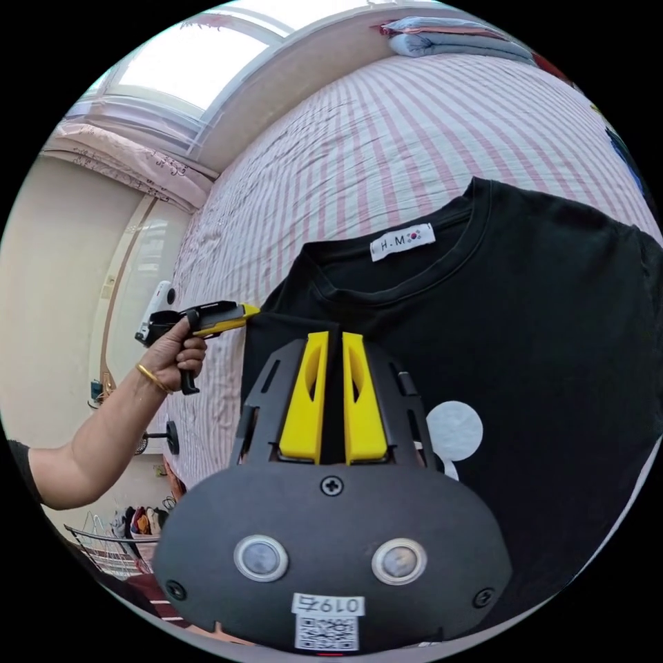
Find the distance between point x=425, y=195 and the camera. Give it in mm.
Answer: Roughly 160 millimeters from the viewpoint.
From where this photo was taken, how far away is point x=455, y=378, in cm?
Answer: It's about 12.8 centimeters away.
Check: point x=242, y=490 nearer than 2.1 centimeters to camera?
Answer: No
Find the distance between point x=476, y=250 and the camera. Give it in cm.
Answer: Roughly 12.5 centimeters.
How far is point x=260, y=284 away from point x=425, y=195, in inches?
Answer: They're about 11.8 inches apart.
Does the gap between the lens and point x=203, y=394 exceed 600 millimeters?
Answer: No
